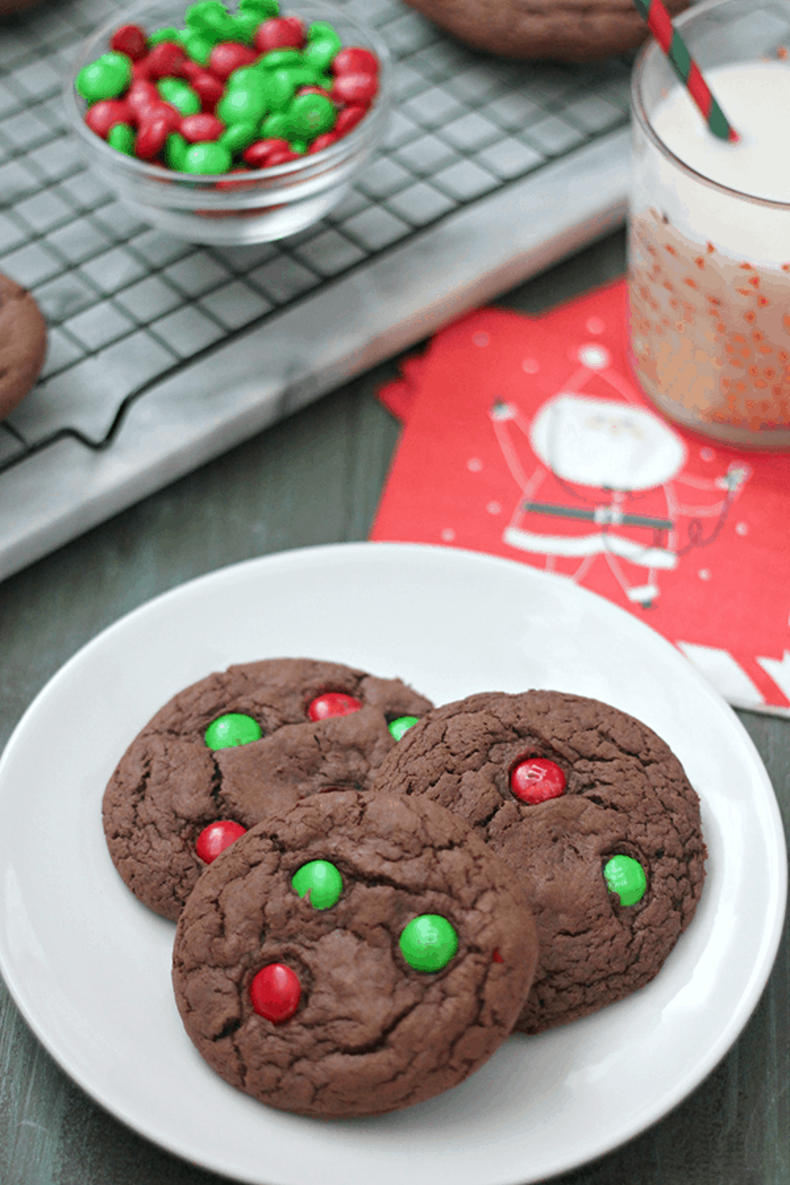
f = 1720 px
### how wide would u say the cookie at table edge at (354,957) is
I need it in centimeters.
8.0 cm

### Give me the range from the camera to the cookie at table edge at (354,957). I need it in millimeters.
377 mm

